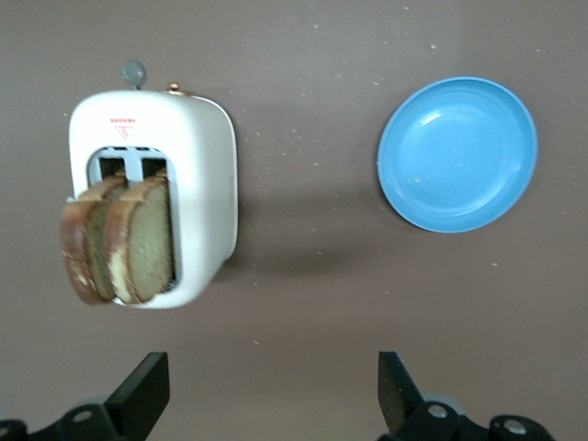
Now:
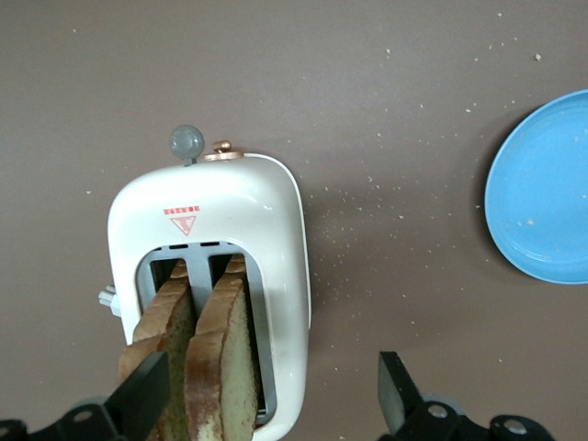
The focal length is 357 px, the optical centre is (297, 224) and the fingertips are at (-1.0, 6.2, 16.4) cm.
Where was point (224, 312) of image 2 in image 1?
[142, 191]
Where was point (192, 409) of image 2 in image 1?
[108, 241]
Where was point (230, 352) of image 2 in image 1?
[143, 218]
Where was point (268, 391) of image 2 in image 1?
[178, 265]
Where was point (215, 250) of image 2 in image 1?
[146, 154]
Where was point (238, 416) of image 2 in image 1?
[147, 267]
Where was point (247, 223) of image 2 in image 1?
[169, 136]
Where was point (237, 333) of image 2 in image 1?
[154, 211]
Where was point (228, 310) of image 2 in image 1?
[145, 191]
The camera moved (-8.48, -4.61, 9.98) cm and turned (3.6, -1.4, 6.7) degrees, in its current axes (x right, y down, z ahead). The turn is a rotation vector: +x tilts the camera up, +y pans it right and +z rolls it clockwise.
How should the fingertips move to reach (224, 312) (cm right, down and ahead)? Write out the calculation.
Match in image 1: (142, 191)
Lens distortion: small
With the camera's turn undone = (142, 191) rotated by (-3.6, 1.4, -6.7) degrees = (151, 231)
Disparity in y = 231 - 312 = -81 px
Pixels from centre = 231 - 224 = 7 px
Depth = (focal length * move down - pixels from centre * move ahead) / disparity = (357 * (-4.61) - 7 * 9.98) / (-81) = (-1645.77 - 69.86) / (-81) = -1715.63 / (-81) = 21.2 cm
Right of the camera = (x - centre x) * depth / focal length = (224 - 297) * 21.2 / 357 = -4.3 cm
Down from the camera = (y - centre y) * depth / focal length = (312 - 224) * 21.2 / 357 = 5.2 cm
From the fingertips = (right, down, depth) - fingertips = (-4.3, 5.2, 21.2) - (-1.0, 6.2, 16.4) = (-3.3, -1.0, 4.8) cm
Is that point where the fingertips would close? no
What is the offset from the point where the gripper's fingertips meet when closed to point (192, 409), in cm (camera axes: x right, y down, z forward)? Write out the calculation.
Match in image 1: (108, 241)
Lens distortion: small
With the camera's turn undone = (108, 241) rotated by (-3.6, 1.4, -6.7) degrees = (122, 285)
Disparity in y = 285 - 409 = -124 px
Pixels from centre = 285 - 224 = 61 px
Depth = (focal length * move down - pixels from centre * move ahead) / disparity = (357 * (-4.61) - 61 * 9.98) / (-124) = (-1645.77 - 608.78) / (-124) = -2254.55 / (-124) = 18.2 cm
Right of the camera = (x - centre x) * depth / focal length = (192 - 297) * 18.2 / 357 = -5.4 cm
Down from the camera = (y - centre y) * depth / focal length = (409 - 224) * 18.2 / 357 = 9.4 cm
From the fingertips = (right, down, depth) - fingertips = (-5.4, 9.4, 18.2) - (-1.0, 6.2, 16.4) = (-4.4, 3.2, 1.8) cm
Is that point where the fingertips would close? no
